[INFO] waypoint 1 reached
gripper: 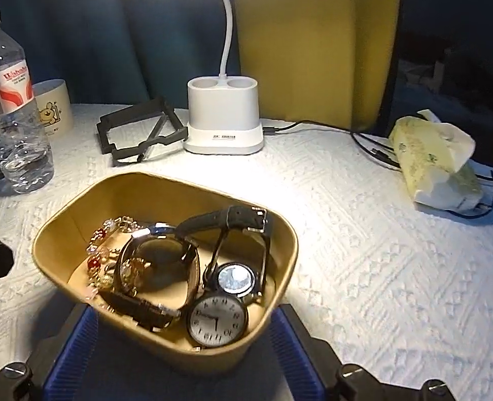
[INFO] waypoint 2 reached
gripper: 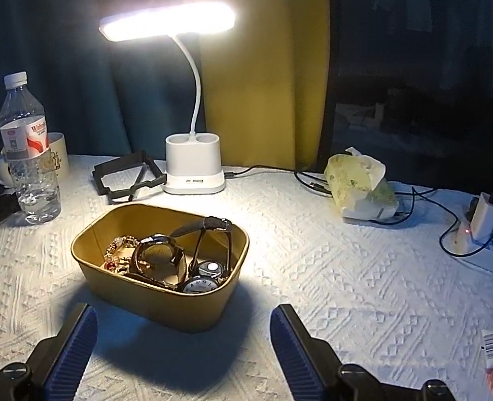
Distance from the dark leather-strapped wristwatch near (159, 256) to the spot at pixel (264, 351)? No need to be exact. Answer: approx. 15 cm
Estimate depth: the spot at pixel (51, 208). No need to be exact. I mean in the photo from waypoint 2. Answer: approx. 39 cm
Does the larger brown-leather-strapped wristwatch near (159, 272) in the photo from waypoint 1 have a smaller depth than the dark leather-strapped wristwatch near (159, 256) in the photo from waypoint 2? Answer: yes
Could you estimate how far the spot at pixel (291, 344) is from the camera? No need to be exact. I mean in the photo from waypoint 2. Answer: approx. 9 cm
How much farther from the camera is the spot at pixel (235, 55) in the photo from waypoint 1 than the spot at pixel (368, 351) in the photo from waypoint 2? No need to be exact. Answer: 18 cm
